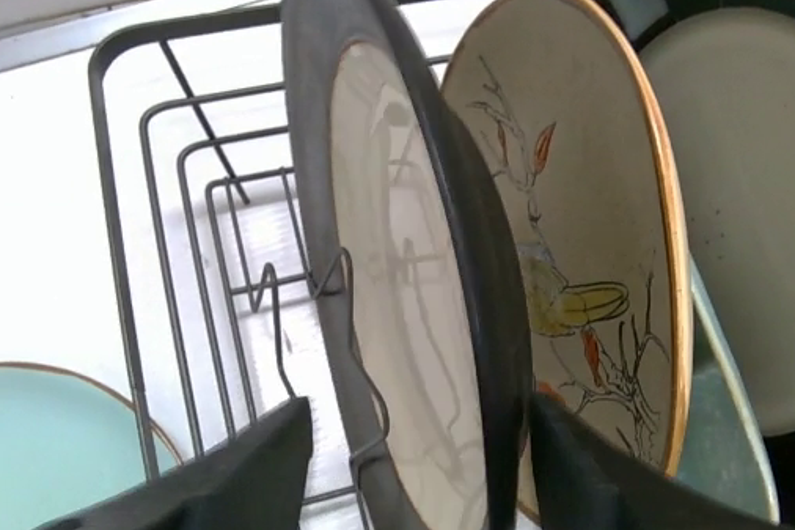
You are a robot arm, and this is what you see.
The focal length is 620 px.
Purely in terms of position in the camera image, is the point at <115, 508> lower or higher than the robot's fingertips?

Lower.

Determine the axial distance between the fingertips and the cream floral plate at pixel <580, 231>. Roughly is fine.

Approximately 79 millimetres.

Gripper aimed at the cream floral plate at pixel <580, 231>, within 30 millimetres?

No.

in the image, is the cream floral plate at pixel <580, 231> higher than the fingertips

Yes.

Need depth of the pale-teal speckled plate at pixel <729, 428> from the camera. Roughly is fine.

Approximately 191 millimetres.

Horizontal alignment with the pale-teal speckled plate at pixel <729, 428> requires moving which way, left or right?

Right.

